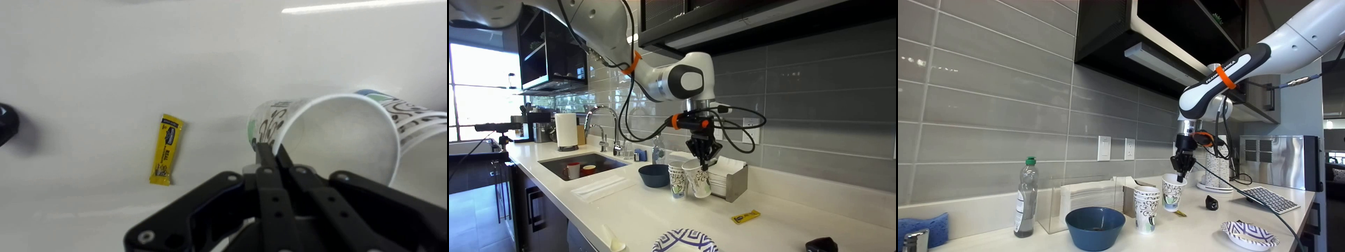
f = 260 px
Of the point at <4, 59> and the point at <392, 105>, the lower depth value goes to the point at <392, 105>.
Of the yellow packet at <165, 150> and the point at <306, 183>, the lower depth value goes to the point at <306, 183>.
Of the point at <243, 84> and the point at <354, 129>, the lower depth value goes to the point at <354, 129>.
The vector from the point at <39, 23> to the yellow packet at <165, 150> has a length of 194 millimeters.
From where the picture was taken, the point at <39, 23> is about 271 millimeters away.
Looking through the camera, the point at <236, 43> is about 282 millimeters away.
